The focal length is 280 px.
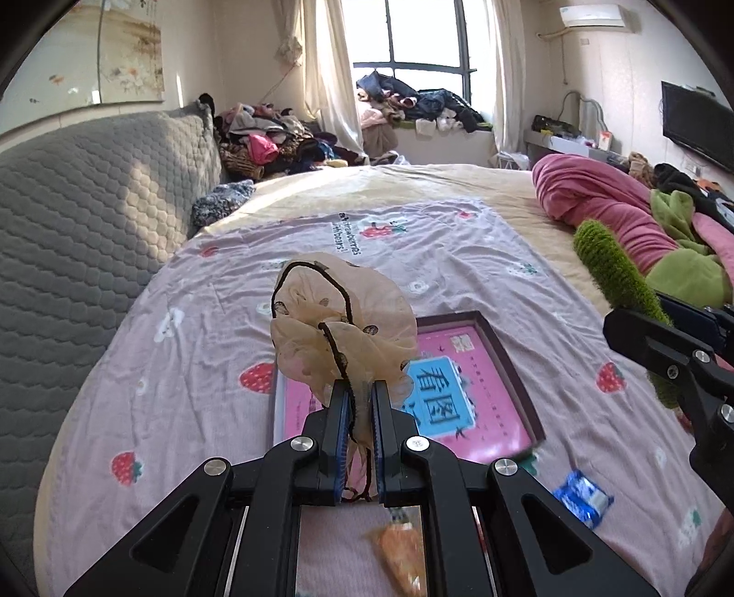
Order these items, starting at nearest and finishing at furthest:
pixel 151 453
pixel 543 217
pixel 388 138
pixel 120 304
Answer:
1. pixel 151 453
2. pixel 120 304
3. pixel 543 217
4. pixel 388 138

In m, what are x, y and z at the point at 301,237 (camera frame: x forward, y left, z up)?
(0.683, 0.153, 0.194)

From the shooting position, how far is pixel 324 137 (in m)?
1.787

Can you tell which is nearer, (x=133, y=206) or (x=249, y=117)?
(x=133, y=206)

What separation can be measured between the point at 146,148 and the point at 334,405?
45.49 inches

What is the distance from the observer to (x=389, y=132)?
7.115ft

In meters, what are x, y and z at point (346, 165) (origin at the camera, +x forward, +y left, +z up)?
(1.645, 0.107, 0.964)

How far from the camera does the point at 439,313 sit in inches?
17.27

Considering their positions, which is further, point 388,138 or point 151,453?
point 388,138

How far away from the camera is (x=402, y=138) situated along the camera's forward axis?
2261 millimetres

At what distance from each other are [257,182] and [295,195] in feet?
1.799

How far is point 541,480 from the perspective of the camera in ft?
0.752

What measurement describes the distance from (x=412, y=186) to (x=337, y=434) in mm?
1116

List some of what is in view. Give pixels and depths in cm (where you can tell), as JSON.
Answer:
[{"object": "grey quilted headboard", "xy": [92, 207]}, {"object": "lilac strawberry-print sheet", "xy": [459, 248], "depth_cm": 58.7}, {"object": "green scrunchie", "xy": [615, 271]}, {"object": "beige sheer scrunchie", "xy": [342, 322], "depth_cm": 12.0}, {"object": "shallow box", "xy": [501, 369], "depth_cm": 34.7}]

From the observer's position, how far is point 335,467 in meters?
0.073

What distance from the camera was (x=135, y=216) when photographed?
62.7 cm

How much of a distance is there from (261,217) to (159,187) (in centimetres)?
42.6

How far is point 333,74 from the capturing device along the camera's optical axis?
1681 millimetres
